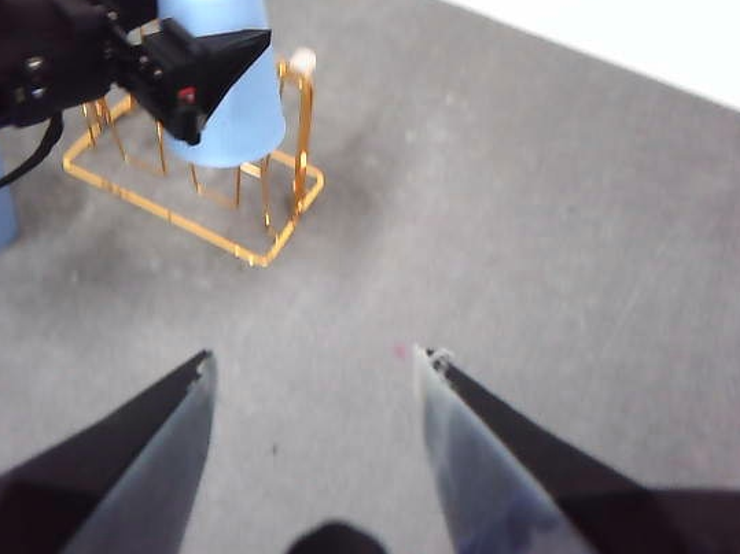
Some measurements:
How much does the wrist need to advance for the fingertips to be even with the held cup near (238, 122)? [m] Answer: The remaining forward travel before the fingers are even with the held cup near (238, 122) is 0.292 metres.
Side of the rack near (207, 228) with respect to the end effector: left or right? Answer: With the gripper as reference, the rack near (207, 228) sits to the left.
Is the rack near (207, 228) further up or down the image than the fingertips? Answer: In the image, the rack near (207, 228) appears further up.
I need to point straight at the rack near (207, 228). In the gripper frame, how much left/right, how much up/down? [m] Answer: To center the rack near (207, 228) on the tool axis, the gripper moves 0.109 metres left and 0.117 metres down.
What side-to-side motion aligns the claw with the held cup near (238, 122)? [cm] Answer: In the left-right direction, the held cup near (238, 122) is displaced from the claw by 5.8 centimetres left.
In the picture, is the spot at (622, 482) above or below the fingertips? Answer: In the picture, the spot at (622, 482) is below the fingertips.
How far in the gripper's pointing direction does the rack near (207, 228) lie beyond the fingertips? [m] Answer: The approach depth from the fingertips to the rack near (207, 228) is about 0.418 metres.
